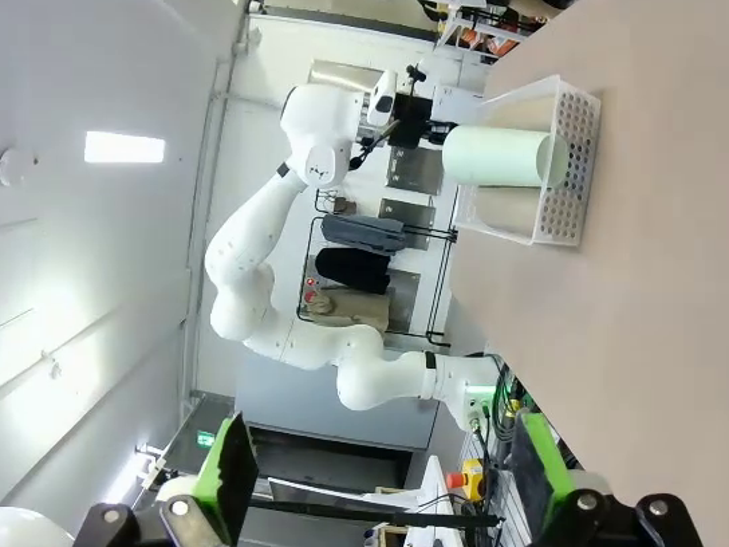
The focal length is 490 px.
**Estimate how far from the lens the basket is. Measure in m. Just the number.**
0.551

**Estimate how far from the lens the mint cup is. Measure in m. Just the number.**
0.568

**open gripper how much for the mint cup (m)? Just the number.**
0.073

